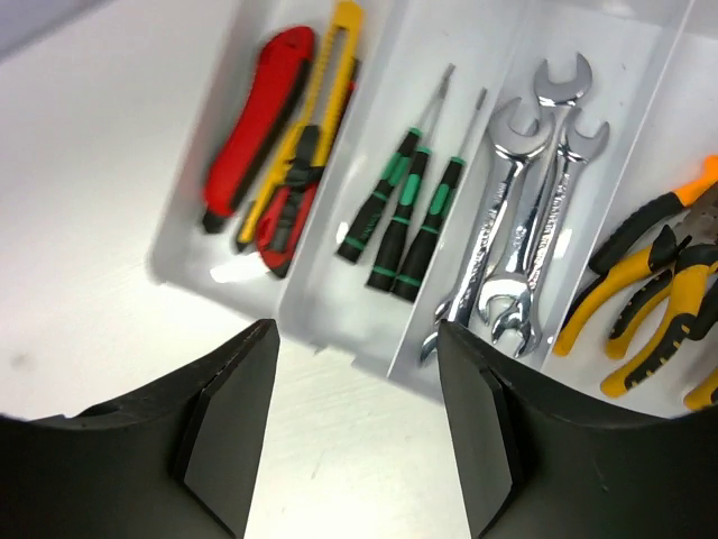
[request] Looking at the image, does the white tray at 337,309 sit to the right of the end effector? Write 1 for yes and 0 for no.
[reply] 0
[request] Is the gripper going to be short of the white tray at 337,309 even after moving 7 inches in the direction it points? Write 1 for yes and 0 for no.
[reply] 0
